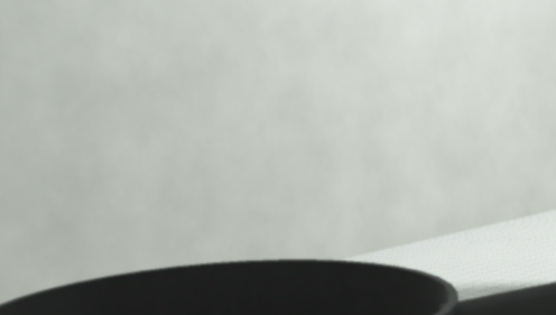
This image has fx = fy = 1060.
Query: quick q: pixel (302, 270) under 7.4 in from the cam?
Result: no
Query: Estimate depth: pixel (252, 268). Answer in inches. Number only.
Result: 18
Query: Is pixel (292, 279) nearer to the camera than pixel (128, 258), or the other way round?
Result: pixel (292, 279)
